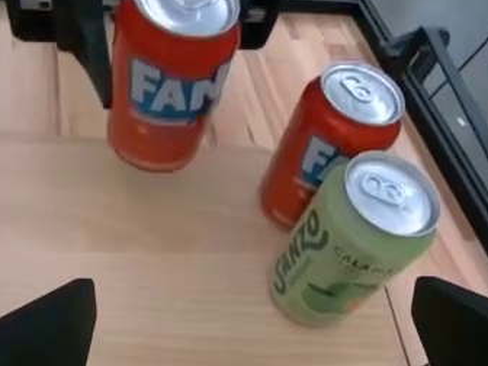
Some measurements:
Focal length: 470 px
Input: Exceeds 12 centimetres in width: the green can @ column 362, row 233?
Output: nope
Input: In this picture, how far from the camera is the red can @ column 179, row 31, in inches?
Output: 8.5
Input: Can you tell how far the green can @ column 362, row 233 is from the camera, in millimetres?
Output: 241
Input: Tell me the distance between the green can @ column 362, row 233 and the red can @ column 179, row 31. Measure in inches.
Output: 5.2
